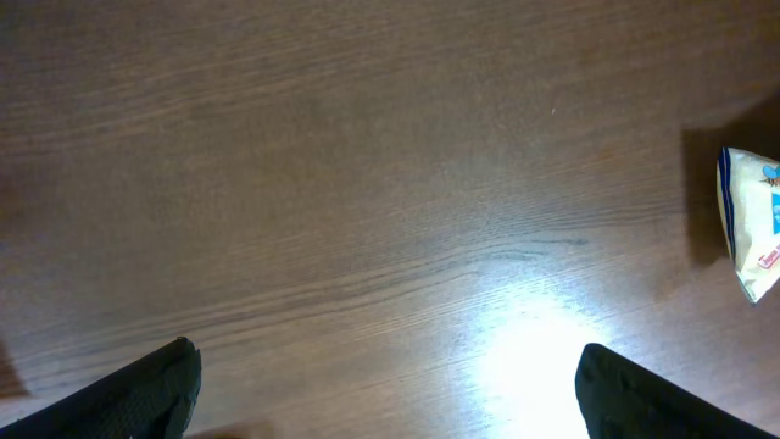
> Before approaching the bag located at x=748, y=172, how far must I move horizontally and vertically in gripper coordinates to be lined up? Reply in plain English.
To center the bag located at x=748, y=172 on the tool axis, the gripper moves 28.4cm to the right and 2.4cm down.
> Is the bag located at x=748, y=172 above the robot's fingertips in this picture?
Yes.
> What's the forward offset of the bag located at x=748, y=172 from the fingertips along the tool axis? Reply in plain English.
The along-axis distance from the fingertips to the bag located at x=748, y=172 works out to 22.6cm.
